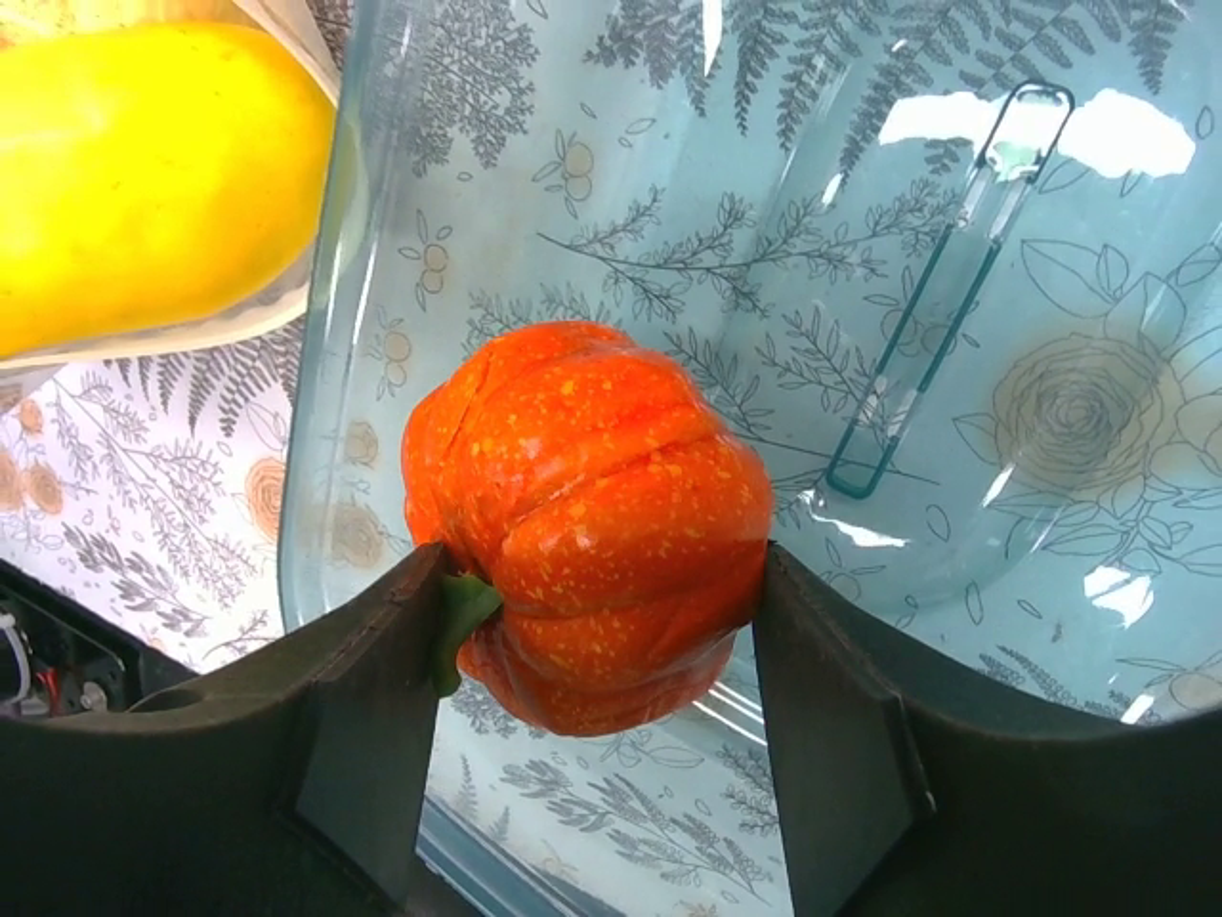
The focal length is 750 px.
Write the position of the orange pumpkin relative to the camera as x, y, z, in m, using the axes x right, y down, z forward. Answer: -0.005, 0.002, 0.117
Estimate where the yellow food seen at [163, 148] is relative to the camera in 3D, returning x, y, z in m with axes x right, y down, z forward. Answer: -0.097, -0.069, 0.161
